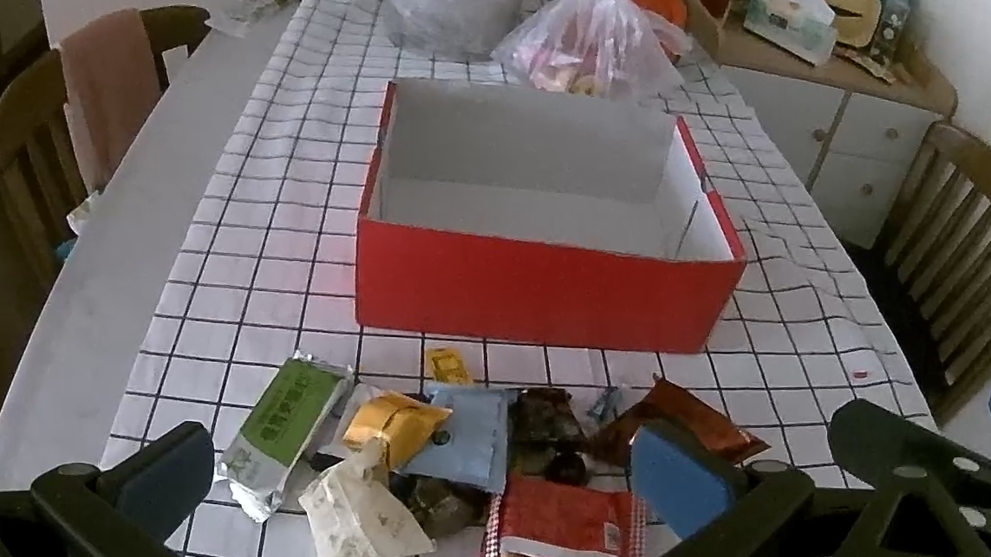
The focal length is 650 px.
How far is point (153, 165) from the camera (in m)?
0.63
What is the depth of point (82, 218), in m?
0.85
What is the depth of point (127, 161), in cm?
63.6
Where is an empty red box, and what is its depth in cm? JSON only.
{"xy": [545, 284], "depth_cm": 44.3}
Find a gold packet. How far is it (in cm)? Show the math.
Pixel: (394, 427)
Opposite edges: (362, 405), (425, 445)
Size in the image = √((425 - 362)² + (445 - 405)²) = 75 px
True size ≈ 4.7 cm
Depth = focal length × true size / size in the image = 650 × 4.7 / 75 = 40.7 cm
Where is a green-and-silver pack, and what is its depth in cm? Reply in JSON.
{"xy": [283, 431], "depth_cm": 39.9}
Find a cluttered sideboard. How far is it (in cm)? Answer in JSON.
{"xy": [840, 87], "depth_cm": 94.0}
